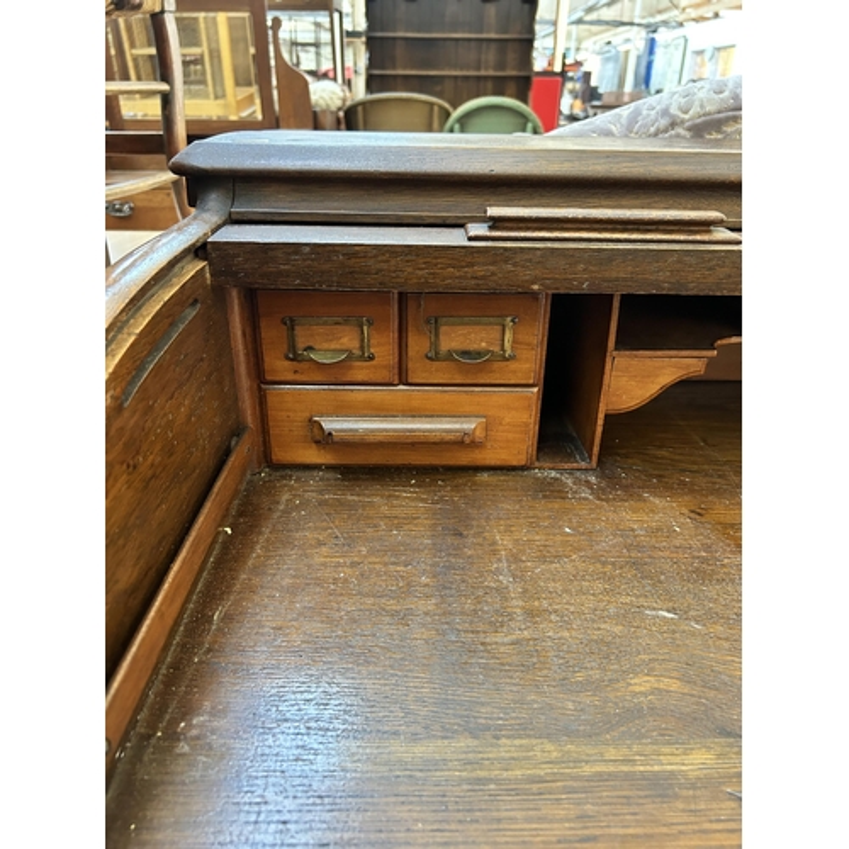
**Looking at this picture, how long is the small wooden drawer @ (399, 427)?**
~22.5 centimetres

